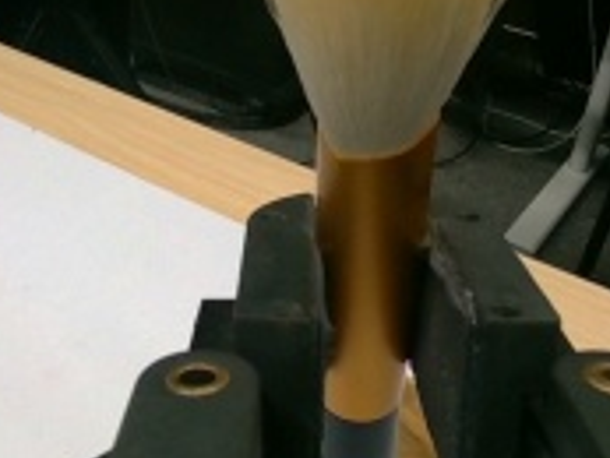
[request] How far away does the spot at pixel 5,354 sit from the point where this was shot? Answer in centimetres.
[reply] 35.6
[request] I need the actual distance from the spot at pixel 171,163 to the spot at pixel 82,399, not the on-screen one. Answer in centimetres.
[reply] 22.4
[request] Say whether the spot at pixel 171,163 is located less than 33 centimetres from the camera that shot this. Write 1 for yes and 0 for no.
[reply] 0
[request] For the log: distance between the spot at pixel 209,174 and the spot at pixel 192,61? Answer in centimetres.
[reply] 131.1
[request] Depth estimate for the spot at pixel 192,61, please. Answer in centimetres.
[reply] 176.6
[request] Which of these is closer to the viewer: the spot at pixel 608,329 or the spot at pixel 192,40?
[reply] spot at pixel 608,329
[request] What's the depth to the spot at pixel 209,174? Answer in centimetres.
[reply] 51.8
